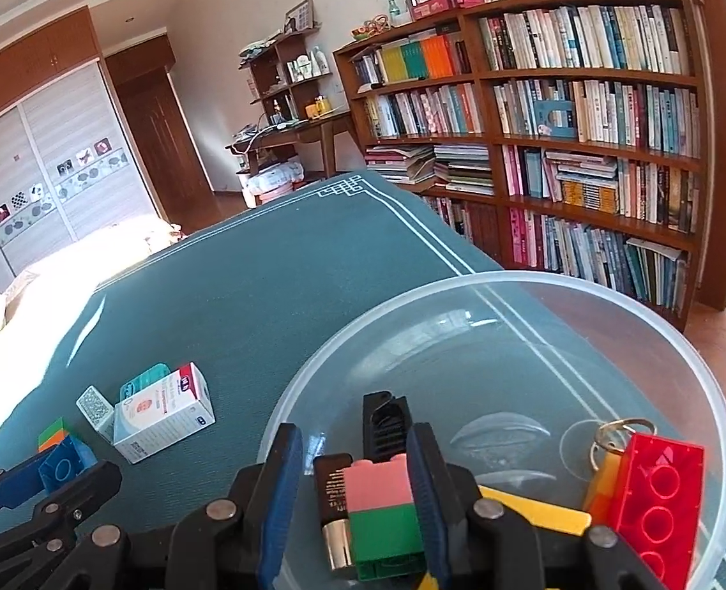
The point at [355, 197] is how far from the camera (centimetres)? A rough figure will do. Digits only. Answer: 53
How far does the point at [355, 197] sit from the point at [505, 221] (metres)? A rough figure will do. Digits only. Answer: 1.16
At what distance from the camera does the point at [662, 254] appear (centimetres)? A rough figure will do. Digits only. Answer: 102
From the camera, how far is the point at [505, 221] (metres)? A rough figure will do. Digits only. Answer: 1.52
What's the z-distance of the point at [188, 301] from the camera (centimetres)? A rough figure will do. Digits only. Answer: 41
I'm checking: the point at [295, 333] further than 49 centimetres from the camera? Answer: no
